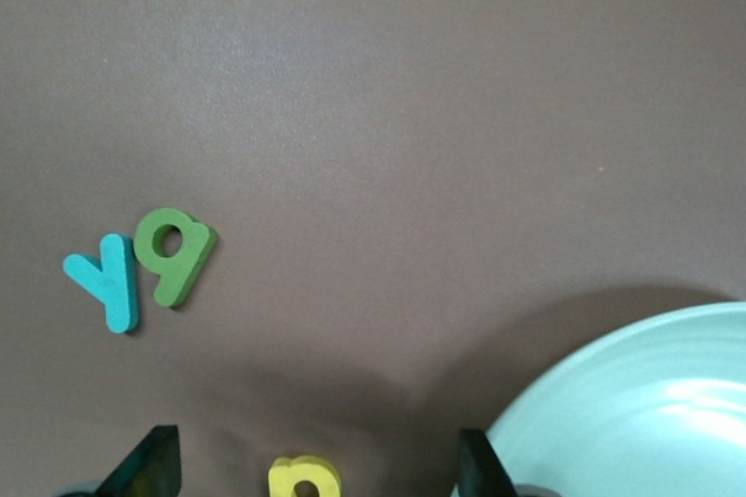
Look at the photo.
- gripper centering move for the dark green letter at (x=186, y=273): 4.8 cm left, 5.7 cm up
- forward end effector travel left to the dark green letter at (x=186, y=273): 1.0 cm
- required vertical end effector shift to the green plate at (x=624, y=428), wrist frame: 0.3 cm up
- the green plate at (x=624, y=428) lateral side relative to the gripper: right
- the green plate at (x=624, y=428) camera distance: 16.7 cm
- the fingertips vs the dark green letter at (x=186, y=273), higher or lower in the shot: lower
